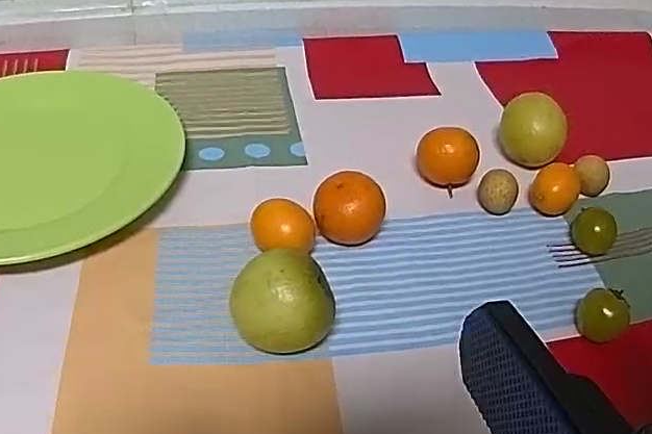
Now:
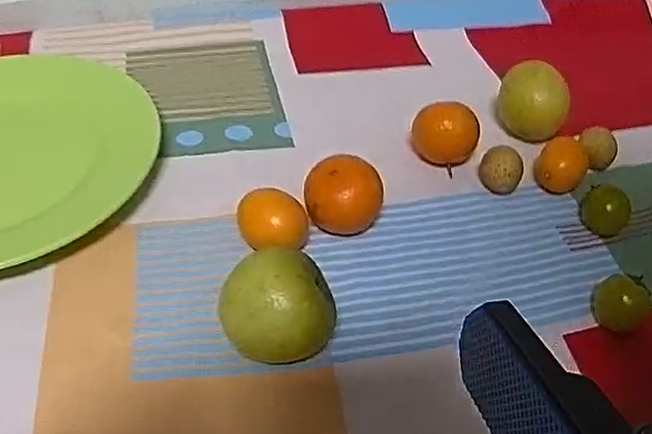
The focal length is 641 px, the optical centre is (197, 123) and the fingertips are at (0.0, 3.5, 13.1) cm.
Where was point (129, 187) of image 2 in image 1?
[153, 195]
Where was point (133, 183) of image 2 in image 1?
[157, 191]
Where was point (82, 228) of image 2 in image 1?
[108, 228]
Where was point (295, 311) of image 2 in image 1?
[297, 304]
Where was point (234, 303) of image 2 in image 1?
[243, 295]
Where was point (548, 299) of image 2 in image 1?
[535, 309]
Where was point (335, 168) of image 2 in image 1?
[343, 182]
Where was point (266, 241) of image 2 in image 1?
[274, 245]
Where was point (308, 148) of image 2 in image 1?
[320, 165]
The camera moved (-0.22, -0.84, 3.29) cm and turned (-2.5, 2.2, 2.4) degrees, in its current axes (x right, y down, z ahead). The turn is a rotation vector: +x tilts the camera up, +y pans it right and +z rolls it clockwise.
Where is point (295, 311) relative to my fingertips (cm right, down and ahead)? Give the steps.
In image 1: (297, 304)
Lens distortion: small
With the camera's turn undone = (297, 304) rotated by (2.5, -2.2, -2.4) degrees = (278, 270)
Disparity in y = 270 - 311 = -41 px
Pixels from centre = 270 - 123 = 147 px
Depth = (focal length * move down - pixels from centre * move ahead) / disparity = (641 * (-0.84) - 147 * 3.29) / (-41) = (-538.44 - 483.63) / (-41) = -1022.07 / (-41) = 24.9 cm
Right of the camera ~ 4.0 cm
Down from the camera ~ 7.6 cm
Offset = (right, down, depth) - fingertips = (4.0, 7.6, 24.9) - (0.0, 3.5, 13.1) = (4.0, 4.1, 11.8) cm
Would closing now pinch that exact spot? no
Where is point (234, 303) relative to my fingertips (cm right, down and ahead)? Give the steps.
In image 1: (243, 295)
Lens distortion: small
With the camera's turn undone = (243, 295) rotated by (2.5, -2.2, -2.4) degrees = (224, 263)
Disparity in y = 263 - 303 = -40 px
Pixels from centre = 263 - 123 = 140 px
Depth = (focal length * move down - pixels from centre * move ahead) / disparity = (641 * (-0.84) - 140 * 3.29) / (-40) = (-538.44 - 460.6) / (-40) = -999.04 / (-40) = 25.0 cm
Right of the camera ~ 1.5 cm
Down from the camera ~ 7.2 cm
Offset = (right, down, depth) - fingertips = (1.5, 7.2, 25.0) - (0.0, 3.5, 13.1) = (1.5, 3.7, 11.9) cm
Would closing now pinch that exact spot? no
